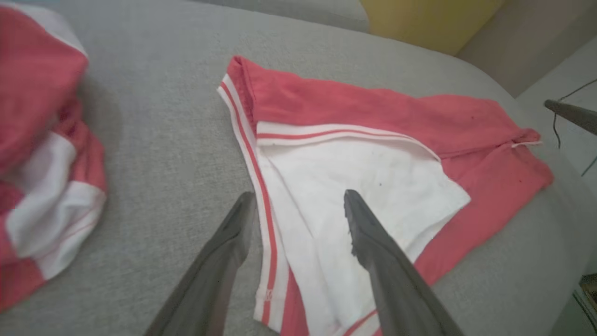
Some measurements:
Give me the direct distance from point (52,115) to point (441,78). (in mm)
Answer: roughly 456 mm
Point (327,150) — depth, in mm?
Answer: roughly 164 mm
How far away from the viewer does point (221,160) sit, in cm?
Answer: roughly 15.0 cm
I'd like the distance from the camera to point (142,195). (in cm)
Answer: roughly 12.3 cm
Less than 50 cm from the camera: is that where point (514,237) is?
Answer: yes
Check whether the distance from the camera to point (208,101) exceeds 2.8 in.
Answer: yes
